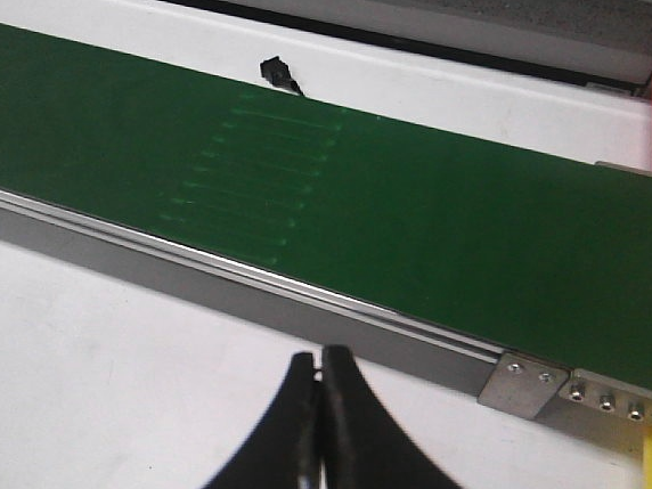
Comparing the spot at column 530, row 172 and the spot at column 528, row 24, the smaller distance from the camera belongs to the spot at column 530, row 172.
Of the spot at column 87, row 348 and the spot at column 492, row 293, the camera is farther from the spot at column 87, row 348.
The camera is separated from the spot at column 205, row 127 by 39cm.
